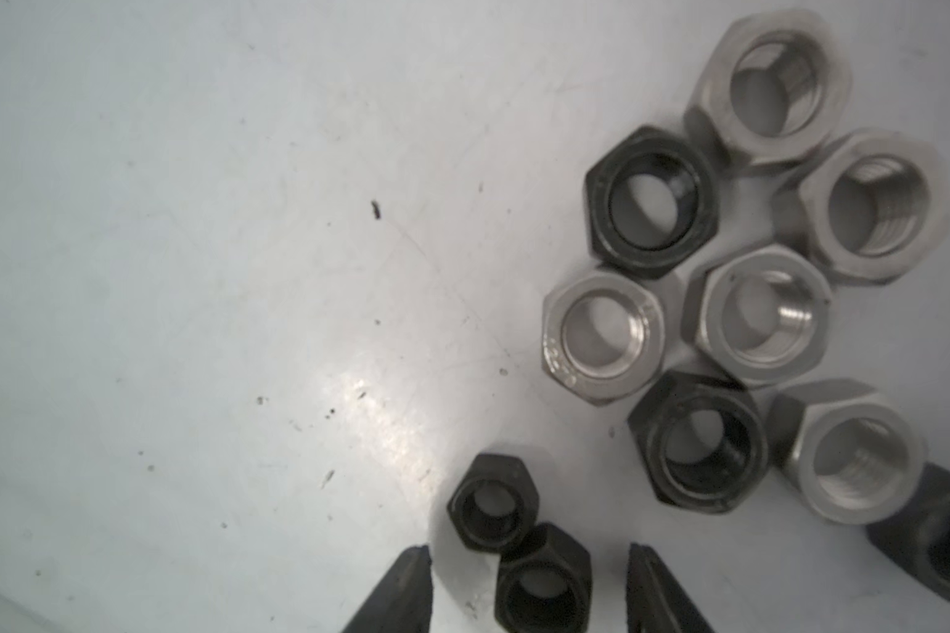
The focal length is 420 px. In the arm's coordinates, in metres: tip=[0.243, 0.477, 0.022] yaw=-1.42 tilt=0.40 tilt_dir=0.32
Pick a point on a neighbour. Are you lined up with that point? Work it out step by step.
Neighbour: at (492, 501)
Spot straight below the gripper: (536, 570)
Error right in the image ≈ -0.010 m
Error up in the image ≈ 0.015 m
Image right, in the arm's axes = (cos(yaw), sin(yaw)) = (cos(-1.42), sin(-1.42)) = (0.150, -0.989)
Image up, in the arm's axes = (-sin(yaw), cos(yaw)) = (0.989, 0.150)
Move = error right × image right + error up × image up = -0.010 × (0.150, -0.989) + 0.015 × (0.989, 0.150) = (0.013, 0.012) m
Target = tip + move = (0.243, 0.477) + (0.013, 0.012) = (0.256, 0.489) m
Length of the move = √(0.013² + 0.012²) = 0.018 m
Lined up (within 0.02 m)? 0.018 < 0.02, so yes
